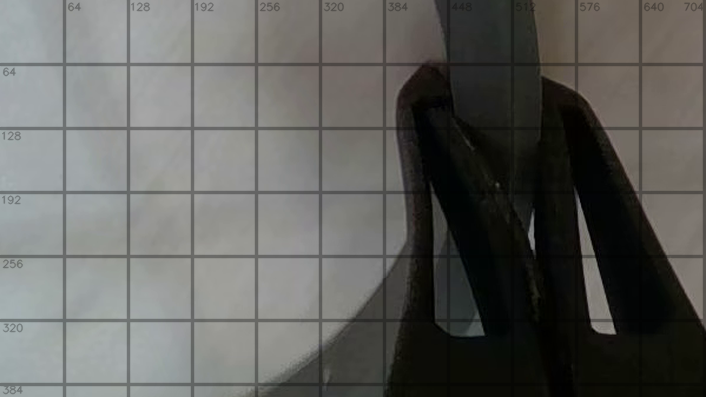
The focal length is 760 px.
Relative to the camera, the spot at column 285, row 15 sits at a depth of 11.6 cm.
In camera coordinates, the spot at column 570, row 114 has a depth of 11.4 cm.
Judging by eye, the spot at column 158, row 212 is 13.9 cm from the camera.
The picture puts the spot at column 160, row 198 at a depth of 13.7 cm.
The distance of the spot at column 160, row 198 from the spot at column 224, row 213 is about 1.1 cm.
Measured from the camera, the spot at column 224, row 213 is 14.0 cm away.
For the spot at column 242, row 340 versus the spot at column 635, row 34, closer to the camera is the spot at column 635, row 34.
